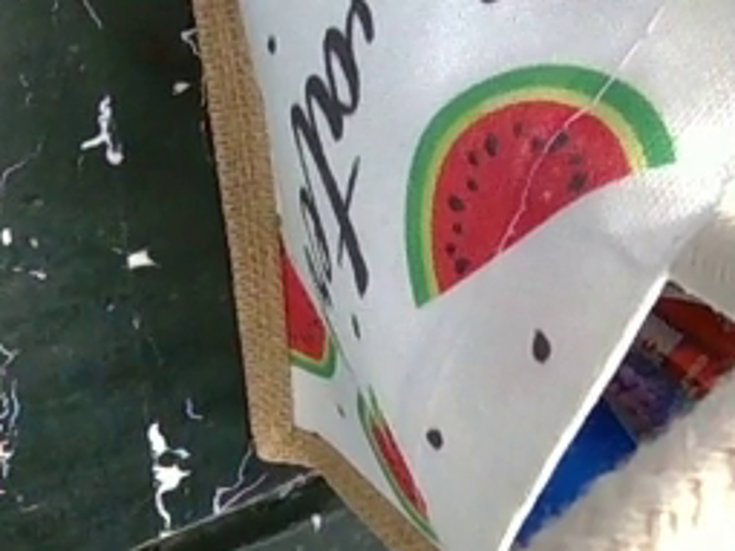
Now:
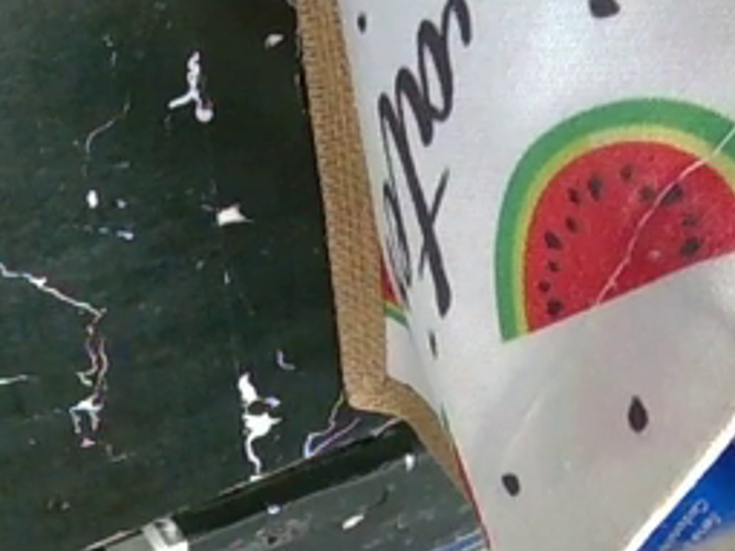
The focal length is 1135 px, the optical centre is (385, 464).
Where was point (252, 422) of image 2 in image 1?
[161, 474]
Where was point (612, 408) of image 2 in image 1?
[518, 344]
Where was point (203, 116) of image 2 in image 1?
[113, 159]
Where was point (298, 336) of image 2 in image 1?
[206, 384]
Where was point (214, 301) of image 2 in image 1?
[124, 345]
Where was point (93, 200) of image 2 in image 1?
[7, 238]
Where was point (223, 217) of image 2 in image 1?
[133, 261]
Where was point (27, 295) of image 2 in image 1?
out of view
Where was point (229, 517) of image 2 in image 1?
out of view
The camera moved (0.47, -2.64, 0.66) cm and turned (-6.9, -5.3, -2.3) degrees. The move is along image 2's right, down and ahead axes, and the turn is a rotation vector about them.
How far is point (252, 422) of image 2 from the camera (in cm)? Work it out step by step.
In image 1: (161, 474)
Lens distortion: small
With the camera's turn undone = (161, 474) rotated by (6.9, 5.3, 2.3) degrees = (270, 331)
Disparity in y = 331 - 422 = -91 px
Pixels from centre = 331 - 464 = -133 px
Depth = (focal length · move down - pixels from centre · move ahead) / disparity = (1135 · (-2.64) - (-133) · 0.66) / (-91) = (-2996.4 - (-87.78)) / (-91) = -2908.62 / (-91) = 32.0 cm
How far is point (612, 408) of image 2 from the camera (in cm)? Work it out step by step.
In image 1: (518, 344)
Lens distortion: small
With the camera's turn undone = (518, 344) rotated by (6.9, 5.3, 2.3) degrees = (638, 208)
Disparity in y = 208 - 408 = -200 px
Pixels from centre = 208 - 464 = -256 px
Depth = (focal length · move down - pixels from centre · move ahead) / disparity = (1135 · (-2.64) - (-256) · 0.66) / (-200) = (-2996.4 - (-168.96)) / (-200) = -2827.44 / (-200) = 14.1 cm
